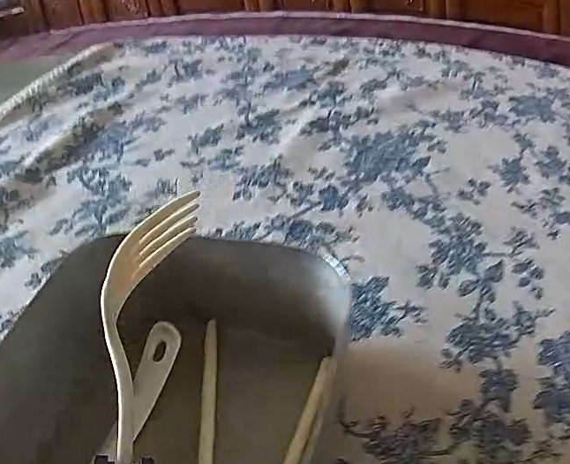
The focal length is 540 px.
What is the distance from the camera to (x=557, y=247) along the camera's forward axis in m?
0.299

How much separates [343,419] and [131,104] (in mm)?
394

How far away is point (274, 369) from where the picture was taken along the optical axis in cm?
23.1

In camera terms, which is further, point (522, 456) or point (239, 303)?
point (239, 303)

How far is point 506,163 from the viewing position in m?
0.375

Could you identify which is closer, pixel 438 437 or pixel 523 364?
pixel 438 437

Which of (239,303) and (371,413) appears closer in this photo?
(371,413)

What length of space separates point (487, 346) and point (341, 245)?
0.100 metres

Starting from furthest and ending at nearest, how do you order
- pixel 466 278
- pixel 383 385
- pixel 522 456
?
pixel 466 278 → pixel 383 385 → pixel 522 456

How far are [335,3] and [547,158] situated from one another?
0.951 m

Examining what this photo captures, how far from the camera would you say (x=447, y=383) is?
22.5 cm

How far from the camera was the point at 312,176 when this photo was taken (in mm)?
366

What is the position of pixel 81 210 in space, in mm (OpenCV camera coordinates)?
(-138, -17, 355)

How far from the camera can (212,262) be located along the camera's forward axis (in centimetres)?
23.0

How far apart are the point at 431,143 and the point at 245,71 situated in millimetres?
230

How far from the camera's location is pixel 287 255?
0.711 feet

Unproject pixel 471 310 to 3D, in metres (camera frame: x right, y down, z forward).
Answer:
(0.095, 0.034, 0.260)

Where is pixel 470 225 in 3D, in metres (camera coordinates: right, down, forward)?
(0.112, -0.008, 0.313)

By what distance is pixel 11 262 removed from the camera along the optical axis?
1.027ft

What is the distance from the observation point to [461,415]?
211mm

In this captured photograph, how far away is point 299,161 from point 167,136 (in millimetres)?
122

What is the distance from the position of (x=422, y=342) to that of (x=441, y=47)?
449mm

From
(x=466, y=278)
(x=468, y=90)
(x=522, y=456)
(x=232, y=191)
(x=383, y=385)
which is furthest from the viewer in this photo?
(x=468, y=90)
